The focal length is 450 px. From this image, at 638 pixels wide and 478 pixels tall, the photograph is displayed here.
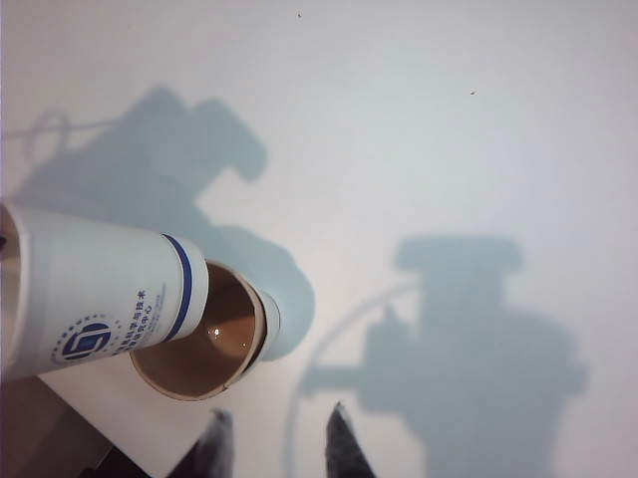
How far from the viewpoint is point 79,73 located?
0.415 metres

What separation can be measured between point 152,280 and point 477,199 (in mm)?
257

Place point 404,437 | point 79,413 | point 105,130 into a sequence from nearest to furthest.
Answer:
point 404,437 < point 79,413 < point 105,130

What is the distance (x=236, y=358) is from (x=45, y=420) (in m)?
1.072

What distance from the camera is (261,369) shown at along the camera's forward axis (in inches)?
13.93

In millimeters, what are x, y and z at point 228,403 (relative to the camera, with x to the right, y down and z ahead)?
(-74, 129, 352)

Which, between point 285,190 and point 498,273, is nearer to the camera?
point 498,273

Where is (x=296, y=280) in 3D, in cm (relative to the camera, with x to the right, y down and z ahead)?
(-2.3, 3.4, 36.1)

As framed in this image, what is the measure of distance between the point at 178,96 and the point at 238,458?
30.4cm

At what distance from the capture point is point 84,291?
159 mm

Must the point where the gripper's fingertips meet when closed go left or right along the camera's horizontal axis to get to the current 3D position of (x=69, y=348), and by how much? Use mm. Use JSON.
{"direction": "left", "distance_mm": 81}

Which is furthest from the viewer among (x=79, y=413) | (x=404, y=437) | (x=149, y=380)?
(x=79, y=413)

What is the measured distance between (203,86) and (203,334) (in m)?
0.215

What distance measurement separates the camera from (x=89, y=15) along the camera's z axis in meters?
0.423

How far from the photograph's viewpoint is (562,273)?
33.9 centimetres

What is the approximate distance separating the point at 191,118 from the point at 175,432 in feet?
0.850

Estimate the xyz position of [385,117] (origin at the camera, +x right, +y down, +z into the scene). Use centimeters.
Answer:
(5.0, -10.0, 37.4)

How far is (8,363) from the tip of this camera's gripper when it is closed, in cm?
10.5

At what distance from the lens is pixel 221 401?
35.3cm

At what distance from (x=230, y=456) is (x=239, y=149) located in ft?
0.802

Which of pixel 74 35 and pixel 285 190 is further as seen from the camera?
pixel 74 35

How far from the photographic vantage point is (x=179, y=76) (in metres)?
0.402

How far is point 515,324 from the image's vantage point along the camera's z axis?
0.337m

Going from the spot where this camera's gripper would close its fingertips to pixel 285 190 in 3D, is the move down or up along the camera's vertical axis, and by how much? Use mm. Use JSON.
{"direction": "up", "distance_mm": 76}

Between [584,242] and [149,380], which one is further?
[584,242]

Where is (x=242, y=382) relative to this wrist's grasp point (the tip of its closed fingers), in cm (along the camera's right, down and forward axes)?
(-5.5, 7.6, 25.8)

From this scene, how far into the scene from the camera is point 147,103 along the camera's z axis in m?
0.402
